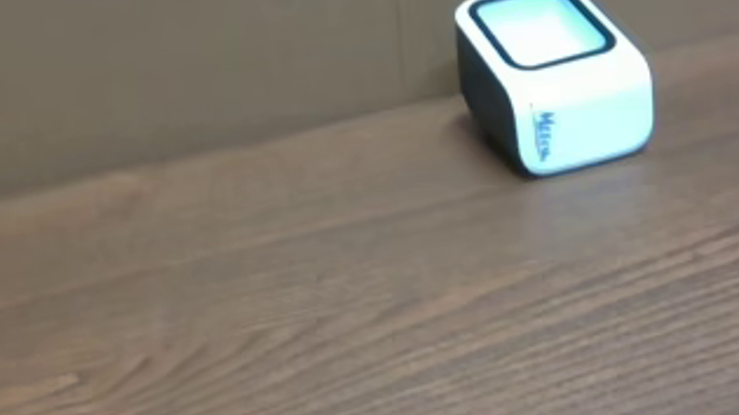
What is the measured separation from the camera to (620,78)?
49.6 centimetres

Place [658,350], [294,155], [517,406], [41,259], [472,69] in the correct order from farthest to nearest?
1. [294,155]
2. [472,69]
3. [41,259]
4. [658,350]
5. [517,406]

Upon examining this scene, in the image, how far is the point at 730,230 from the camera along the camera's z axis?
0.434m

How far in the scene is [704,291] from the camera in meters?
0.393

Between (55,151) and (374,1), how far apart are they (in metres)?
0.287

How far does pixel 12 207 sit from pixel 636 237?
44.9 centimetres

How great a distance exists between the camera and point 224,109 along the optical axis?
0.621 m

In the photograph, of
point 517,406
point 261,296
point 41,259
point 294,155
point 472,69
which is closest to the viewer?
point 517,406

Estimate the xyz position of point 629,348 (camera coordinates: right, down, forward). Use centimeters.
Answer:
(11.5, 6.4, 36.2)

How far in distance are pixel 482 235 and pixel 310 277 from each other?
10.2cm

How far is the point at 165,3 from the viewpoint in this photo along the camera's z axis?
0.575 meters

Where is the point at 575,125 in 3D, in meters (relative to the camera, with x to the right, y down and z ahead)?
(0.124, -0.050, 0.498)

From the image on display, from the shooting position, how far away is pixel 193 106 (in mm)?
615

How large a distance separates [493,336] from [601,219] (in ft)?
0.394

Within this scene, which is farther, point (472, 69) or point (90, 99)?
point (90, 99)

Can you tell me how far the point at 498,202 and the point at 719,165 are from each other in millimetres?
132

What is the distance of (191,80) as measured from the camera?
0.606 metres

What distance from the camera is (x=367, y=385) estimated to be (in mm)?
356

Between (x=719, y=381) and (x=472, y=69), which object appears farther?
(x=472, y=69)

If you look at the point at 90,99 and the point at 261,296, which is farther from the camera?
the point at 90,99

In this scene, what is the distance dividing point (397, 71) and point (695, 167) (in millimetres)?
239

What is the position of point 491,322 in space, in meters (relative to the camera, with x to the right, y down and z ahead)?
(0.058, 0.057, 0.387)

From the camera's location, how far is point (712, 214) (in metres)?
0.450
